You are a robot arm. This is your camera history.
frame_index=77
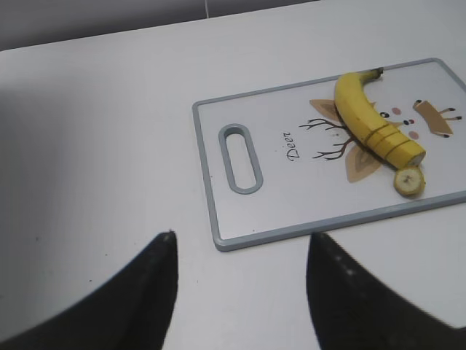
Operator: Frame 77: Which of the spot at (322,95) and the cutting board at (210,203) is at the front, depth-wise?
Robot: The cutting board at (210,203)
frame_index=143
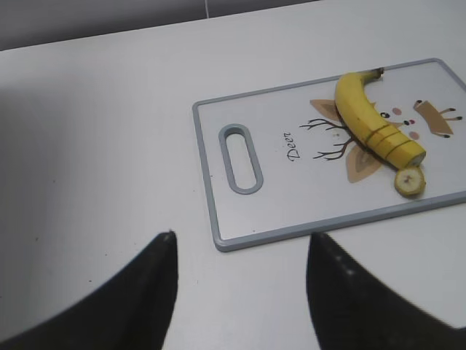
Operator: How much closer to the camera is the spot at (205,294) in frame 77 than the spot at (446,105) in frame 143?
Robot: 11.9cm
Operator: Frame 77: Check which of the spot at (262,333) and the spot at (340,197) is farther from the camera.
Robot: The spot at (340,197)
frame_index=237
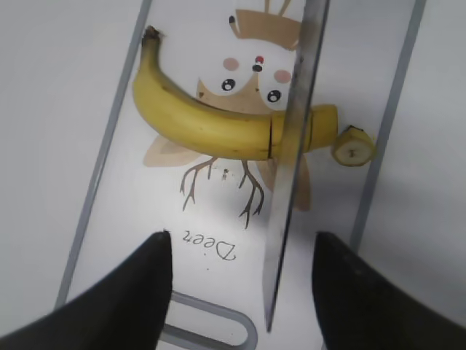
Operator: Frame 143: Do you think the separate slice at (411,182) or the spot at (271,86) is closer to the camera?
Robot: The separate slice at (411,182)
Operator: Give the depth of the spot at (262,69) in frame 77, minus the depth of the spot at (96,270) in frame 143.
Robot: 18.4cm
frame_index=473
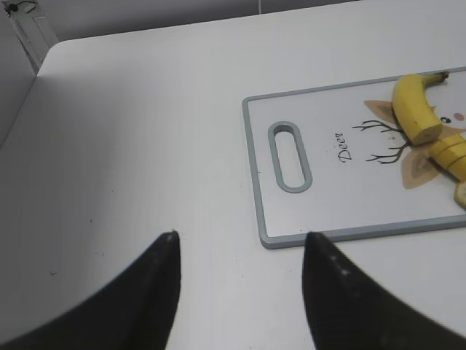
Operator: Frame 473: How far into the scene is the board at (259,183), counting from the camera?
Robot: 40.7cm
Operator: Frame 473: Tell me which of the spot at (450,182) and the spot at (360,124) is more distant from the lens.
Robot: The spot at (360,124)
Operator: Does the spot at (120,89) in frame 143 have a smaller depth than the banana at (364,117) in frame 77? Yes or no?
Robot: No
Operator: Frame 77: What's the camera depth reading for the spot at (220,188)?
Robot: 40.1cm
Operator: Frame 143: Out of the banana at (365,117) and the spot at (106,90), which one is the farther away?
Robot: The spot at (106,90)
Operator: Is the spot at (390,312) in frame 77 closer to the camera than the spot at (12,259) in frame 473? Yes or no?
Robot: Yes
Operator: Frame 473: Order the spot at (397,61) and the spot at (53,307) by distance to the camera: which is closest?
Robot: The spot at (53,307)
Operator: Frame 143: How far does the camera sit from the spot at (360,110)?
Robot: 41.6cm
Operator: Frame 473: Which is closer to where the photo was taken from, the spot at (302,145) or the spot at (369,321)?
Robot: The spot at (369,321)
